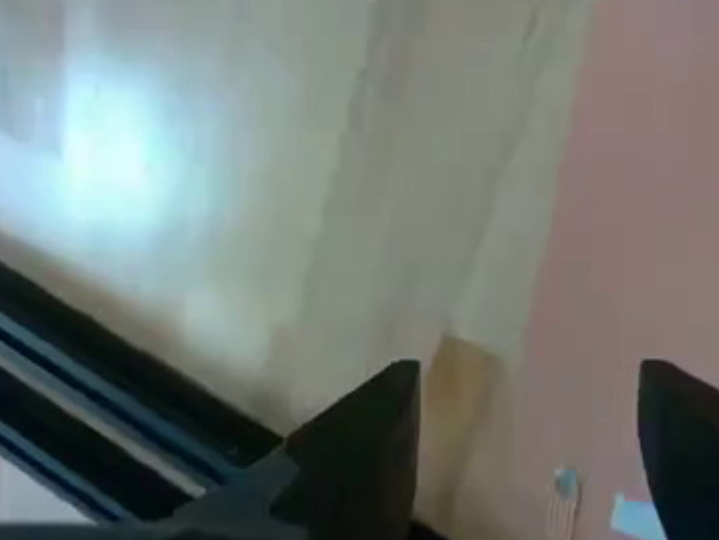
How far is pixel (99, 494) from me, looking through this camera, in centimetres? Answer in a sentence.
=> Looking through the camera, pixel (99, 494) is about 27.4cm away.
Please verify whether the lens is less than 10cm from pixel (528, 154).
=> No.
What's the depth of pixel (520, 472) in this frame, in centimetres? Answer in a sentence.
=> The camera's distance to pixel (520, 472) comes out to 18.9cm.
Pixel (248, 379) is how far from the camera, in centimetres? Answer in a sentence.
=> Pixel (248, 379) sits 23.9cm from the camera.
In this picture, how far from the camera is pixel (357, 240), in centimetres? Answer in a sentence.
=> Judging by eye, pixel (357, 240) is 19.3cm from the camera.
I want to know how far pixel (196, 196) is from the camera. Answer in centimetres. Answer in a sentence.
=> Measured from the camera, pixel (196, 196) is 22.1cm away.
